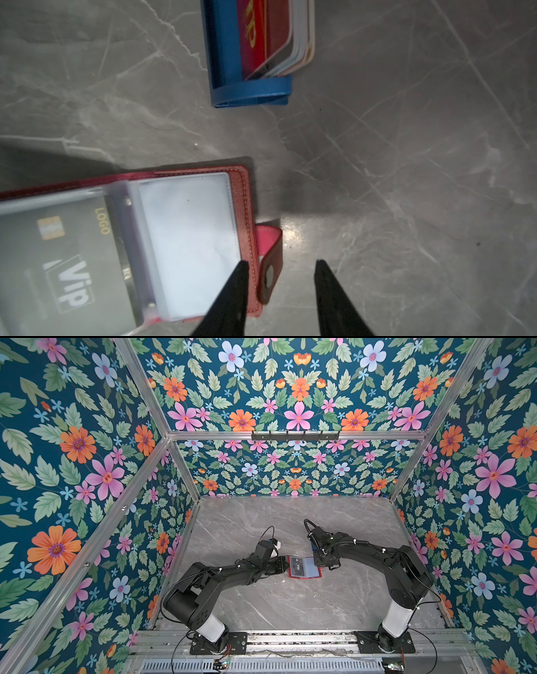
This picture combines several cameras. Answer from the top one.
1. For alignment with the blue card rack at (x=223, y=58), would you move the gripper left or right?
I'd say left.
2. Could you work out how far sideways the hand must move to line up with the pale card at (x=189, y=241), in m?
Roughly 0.06 m left for the pale card at (x=189, y=241).
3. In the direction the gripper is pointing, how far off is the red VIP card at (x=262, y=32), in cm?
Still 2 cm.
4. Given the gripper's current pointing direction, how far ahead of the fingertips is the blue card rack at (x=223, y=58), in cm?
5 cm along the approach axis.
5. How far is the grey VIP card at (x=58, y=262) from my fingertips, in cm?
approx 12 cm
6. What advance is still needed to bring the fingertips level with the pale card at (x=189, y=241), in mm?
Around 28 mm forward.
